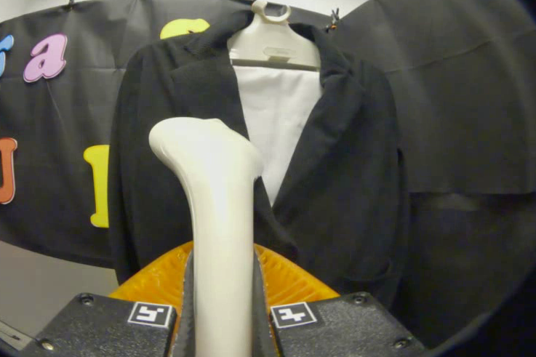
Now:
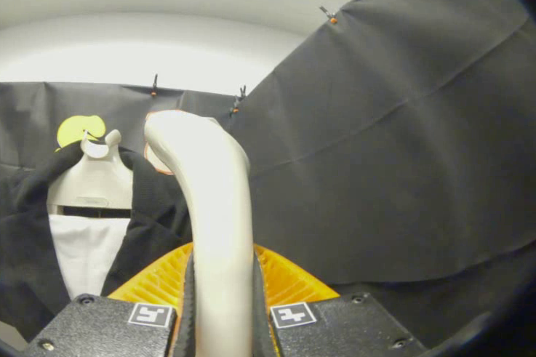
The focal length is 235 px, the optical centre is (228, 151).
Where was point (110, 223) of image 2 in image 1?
[302, 72]
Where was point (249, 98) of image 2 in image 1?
[346, 18]
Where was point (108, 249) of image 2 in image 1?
[302, 97]
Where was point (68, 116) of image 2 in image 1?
[170, 20]
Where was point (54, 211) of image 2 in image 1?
[234, 63]
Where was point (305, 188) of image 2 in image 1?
[413, 96]
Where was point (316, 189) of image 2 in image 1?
[423, 97]
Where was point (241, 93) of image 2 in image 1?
[334, 15]
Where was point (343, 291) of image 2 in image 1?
[442, 195]
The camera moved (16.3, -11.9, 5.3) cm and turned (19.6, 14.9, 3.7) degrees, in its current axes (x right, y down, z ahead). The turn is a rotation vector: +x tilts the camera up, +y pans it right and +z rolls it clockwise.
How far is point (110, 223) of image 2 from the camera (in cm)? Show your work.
Match in image 1: (302, 72)
Lens distortion: too large to triangulate
Depth ≈ 25.7 cm
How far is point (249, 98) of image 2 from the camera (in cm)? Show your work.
Match in image 1: (346, 18)
Lens distortion: too large to triangulate
Depth ≈ 94.3 cm
